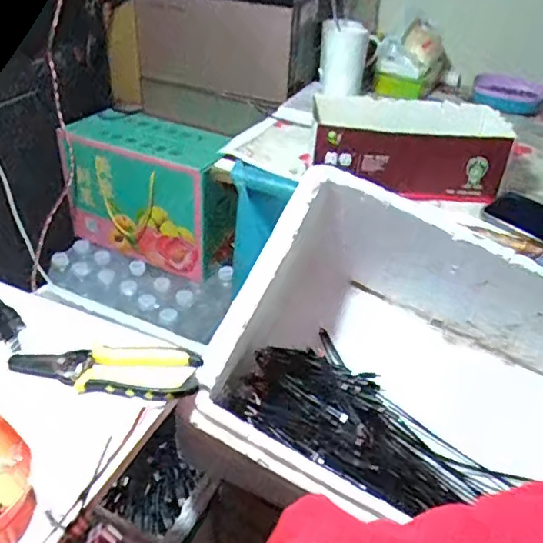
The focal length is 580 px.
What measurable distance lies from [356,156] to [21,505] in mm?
547

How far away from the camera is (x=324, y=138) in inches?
28.56

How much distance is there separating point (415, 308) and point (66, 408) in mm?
497

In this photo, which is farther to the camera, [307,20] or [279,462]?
[307,20]

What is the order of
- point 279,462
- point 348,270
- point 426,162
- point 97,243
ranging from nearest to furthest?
point 279,462, point 426,162, point 348,270, point 97,243

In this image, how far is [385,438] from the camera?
0.65 meters

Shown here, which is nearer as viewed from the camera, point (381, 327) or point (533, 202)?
point (533, 202)

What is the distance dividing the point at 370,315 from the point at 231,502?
0.31 m

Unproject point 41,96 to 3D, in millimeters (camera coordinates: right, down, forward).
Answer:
(-405, -308, 1025)

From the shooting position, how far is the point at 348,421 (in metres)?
0.64

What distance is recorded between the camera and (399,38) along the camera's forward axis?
104.1cm

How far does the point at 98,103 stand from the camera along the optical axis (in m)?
1.10

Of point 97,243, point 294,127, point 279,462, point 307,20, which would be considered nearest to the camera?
point 279,462

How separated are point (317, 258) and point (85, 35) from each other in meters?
0.61

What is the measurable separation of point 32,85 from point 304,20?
48.9cm

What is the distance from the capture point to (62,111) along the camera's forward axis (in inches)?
41.58

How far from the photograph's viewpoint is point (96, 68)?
1.10 m

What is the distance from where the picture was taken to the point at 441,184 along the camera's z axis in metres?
0.76

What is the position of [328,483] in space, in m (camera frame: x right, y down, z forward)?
(0.051, 0.190, 0.522)

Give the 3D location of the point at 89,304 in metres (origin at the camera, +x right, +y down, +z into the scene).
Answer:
(-0.328, 0.060, 1.048)

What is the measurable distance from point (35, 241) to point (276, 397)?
63.9 cm

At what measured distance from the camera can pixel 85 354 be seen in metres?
0.53

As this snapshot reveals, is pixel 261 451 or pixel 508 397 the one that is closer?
pixel 261 451
